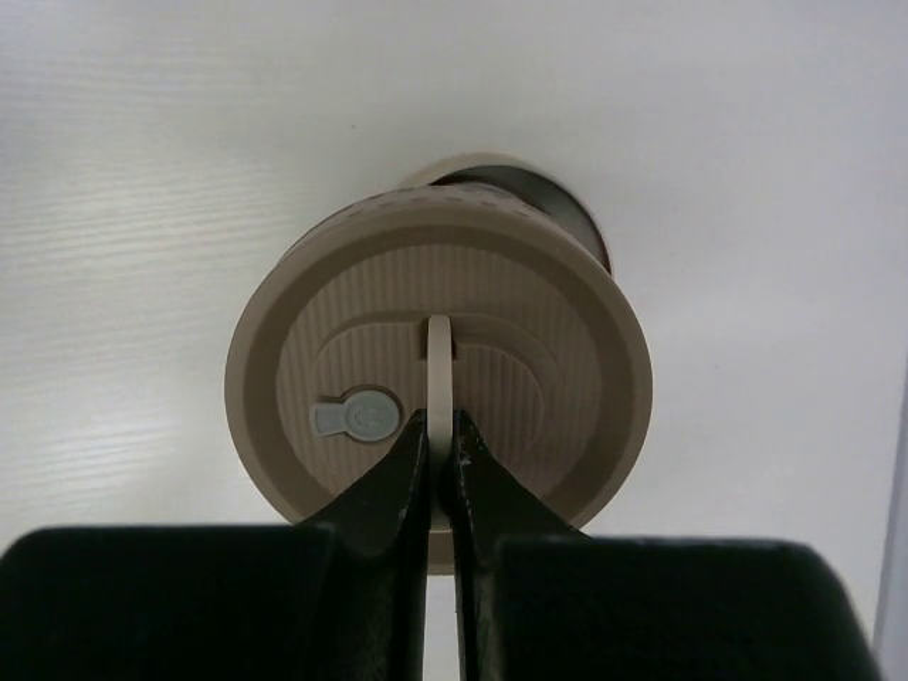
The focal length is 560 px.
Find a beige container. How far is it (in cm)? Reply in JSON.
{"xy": [554, 376], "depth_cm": 14.6}
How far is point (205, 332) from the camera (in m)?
0.254
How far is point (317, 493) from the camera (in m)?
0.153
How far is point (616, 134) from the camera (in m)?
0.278
